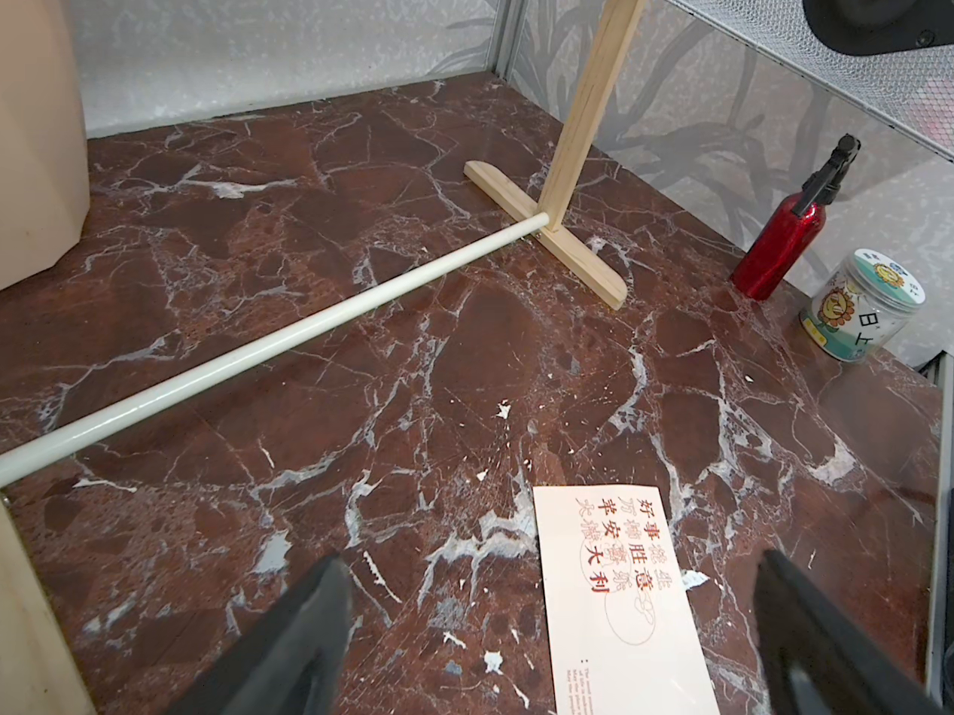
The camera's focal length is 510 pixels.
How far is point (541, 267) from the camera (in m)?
0.491
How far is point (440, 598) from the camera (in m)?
0.273
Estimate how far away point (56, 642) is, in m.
0.208
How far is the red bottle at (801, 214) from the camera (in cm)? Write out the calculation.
Real size ≈ 18.8 cm
Edge pixels: (744, 294), (856, 139)
Apparent size = sqrt((856 - 744)^2 + (294 - 139)^2) = 191 px
Distance = focal length * real size / apparent size = 510 * 18.8 / 191 = 50.2 cm
